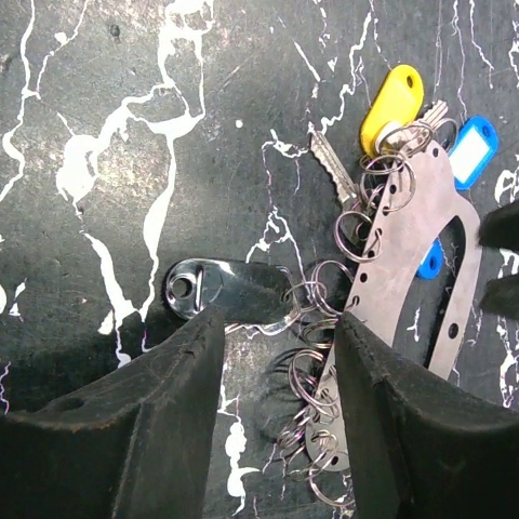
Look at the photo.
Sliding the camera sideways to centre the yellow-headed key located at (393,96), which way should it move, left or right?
right
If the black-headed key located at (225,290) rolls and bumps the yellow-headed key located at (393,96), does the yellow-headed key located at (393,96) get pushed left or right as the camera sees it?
right
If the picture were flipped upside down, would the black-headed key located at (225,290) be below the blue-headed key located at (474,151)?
no
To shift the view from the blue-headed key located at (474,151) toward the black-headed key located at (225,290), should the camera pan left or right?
left
